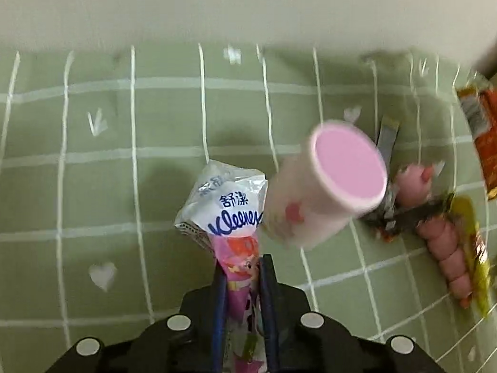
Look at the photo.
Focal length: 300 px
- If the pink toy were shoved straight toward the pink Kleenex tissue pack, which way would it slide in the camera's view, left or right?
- Left.
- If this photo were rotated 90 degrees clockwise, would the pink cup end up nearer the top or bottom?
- Bottom.
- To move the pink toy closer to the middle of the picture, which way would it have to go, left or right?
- Left.
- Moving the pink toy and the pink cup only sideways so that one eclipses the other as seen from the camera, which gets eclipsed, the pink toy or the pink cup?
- The pink toy.
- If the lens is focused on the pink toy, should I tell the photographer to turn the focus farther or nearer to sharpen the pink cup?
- Nearer.
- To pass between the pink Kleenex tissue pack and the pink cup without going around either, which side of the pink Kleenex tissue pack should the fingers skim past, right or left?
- Right.
